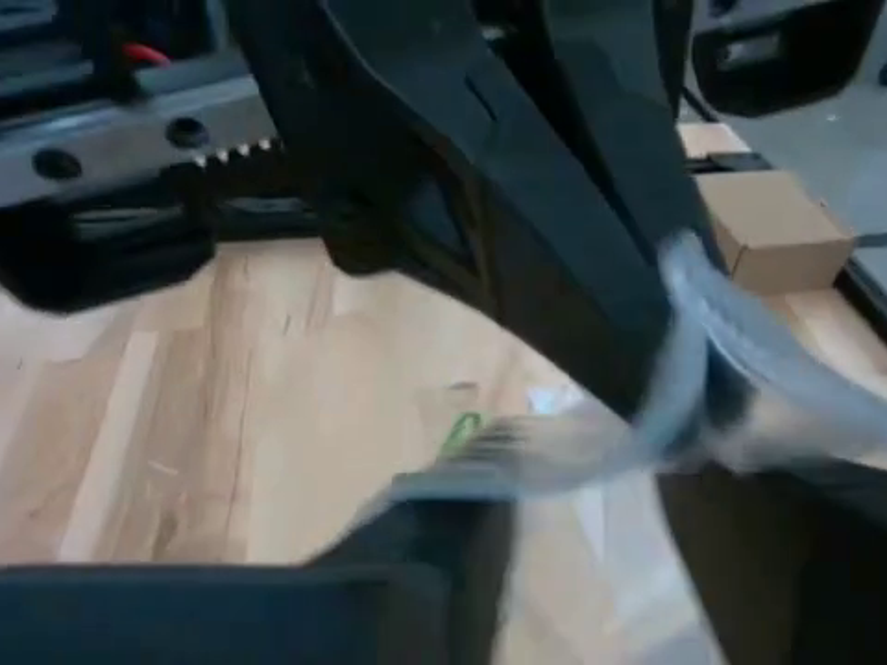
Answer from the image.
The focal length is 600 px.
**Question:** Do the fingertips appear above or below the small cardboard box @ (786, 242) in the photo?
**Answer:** Below.

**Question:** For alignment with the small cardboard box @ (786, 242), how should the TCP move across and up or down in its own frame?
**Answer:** Right 7.4 inches and down 1.5 inches.

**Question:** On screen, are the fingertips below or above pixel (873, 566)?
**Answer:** Above.

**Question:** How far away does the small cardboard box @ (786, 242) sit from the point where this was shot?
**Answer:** About 18.1 inches.

